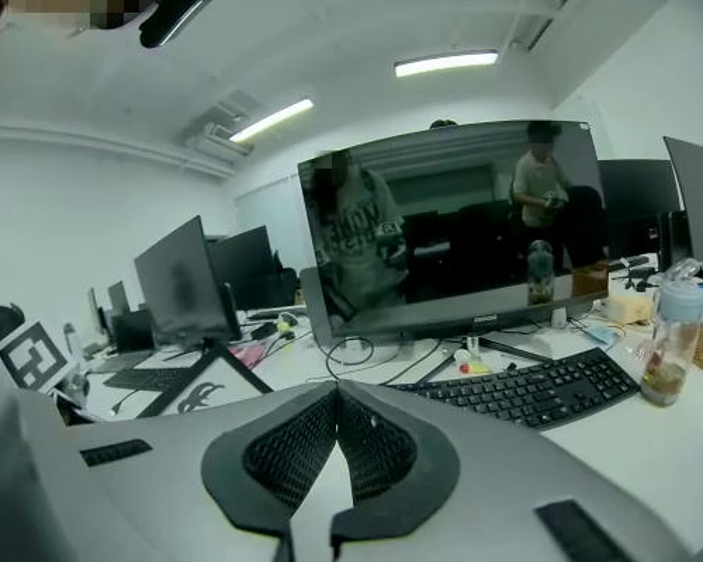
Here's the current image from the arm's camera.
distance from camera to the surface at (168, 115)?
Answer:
~169.0 cm
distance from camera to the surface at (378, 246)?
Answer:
~37.8 cm
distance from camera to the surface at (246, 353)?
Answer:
~58.1 cm
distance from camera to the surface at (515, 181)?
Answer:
~30.0 cm
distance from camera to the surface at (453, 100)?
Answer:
~208.3 cm
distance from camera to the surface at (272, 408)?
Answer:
~7.3 cm
